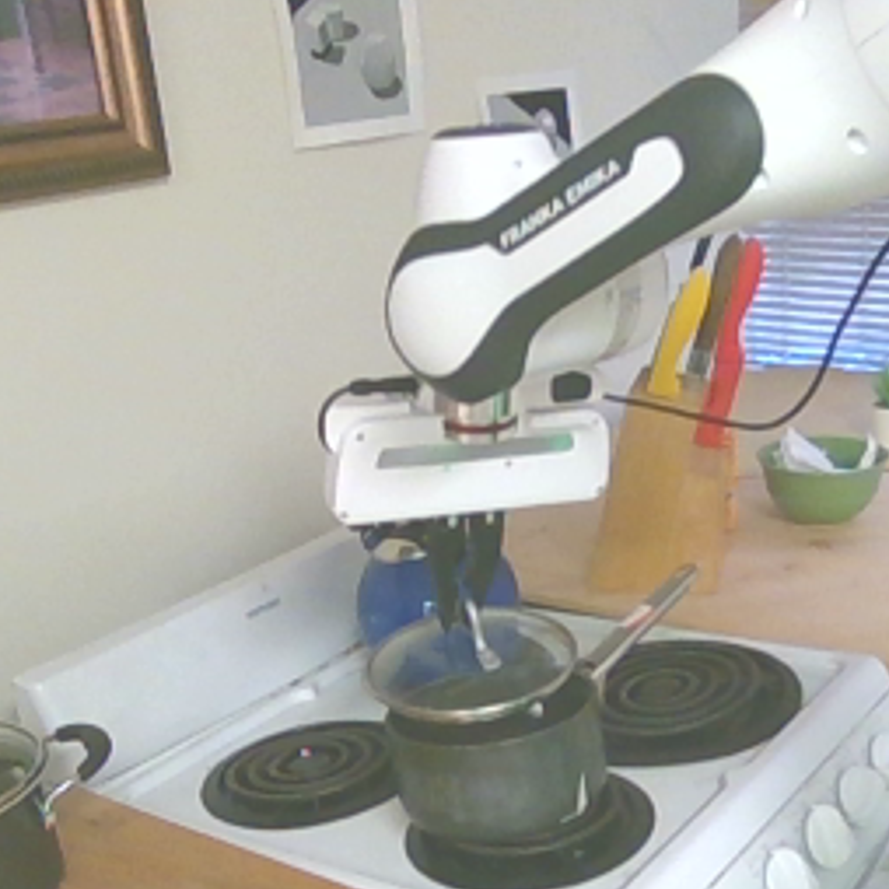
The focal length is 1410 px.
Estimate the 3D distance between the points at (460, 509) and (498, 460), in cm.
4.3
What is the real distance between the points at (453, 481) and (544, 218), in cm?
27.7
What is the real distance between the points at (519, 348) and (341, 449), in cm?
20.2
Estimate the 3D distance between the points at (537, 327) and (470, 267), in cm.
4.7
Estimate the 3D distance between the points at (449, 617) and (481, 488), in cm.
10.5
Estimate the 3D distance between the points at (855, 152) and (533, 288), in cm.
17.2
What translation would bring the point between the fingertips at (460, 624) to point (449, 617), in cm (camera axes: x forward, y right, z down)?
-1.9, -0.7, -0.5
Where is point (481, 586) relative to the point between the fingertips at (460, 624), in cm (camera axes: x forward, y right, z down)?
-2.4, 1.6, -2.7
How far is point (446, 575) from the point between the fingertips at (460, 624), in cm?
5.2
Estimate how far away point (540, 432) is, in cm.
96.1
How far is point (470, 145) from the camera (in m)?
0.84
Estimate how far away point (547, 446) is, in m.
0.97
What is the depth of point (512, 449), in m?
0.97
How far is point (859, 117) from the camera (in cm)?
63.0
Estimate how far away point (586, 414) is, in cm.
96.0
